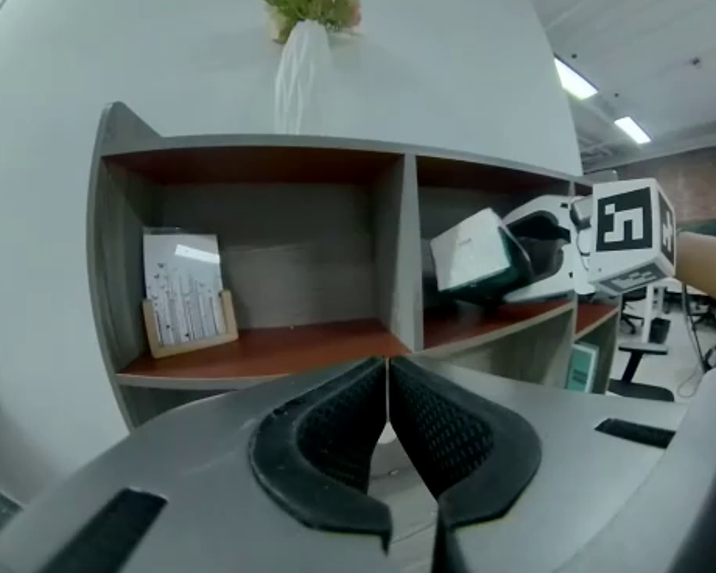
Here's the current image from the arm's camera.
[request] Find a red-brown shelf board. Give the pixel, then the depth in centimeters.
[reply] x=498, y=324, 28.5 centimeters
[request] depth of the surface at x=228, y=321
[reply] ~28.4 centimeters.
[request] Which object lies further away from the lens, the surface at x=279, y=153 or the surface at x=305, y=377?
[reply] The surface at x=279, y=153.
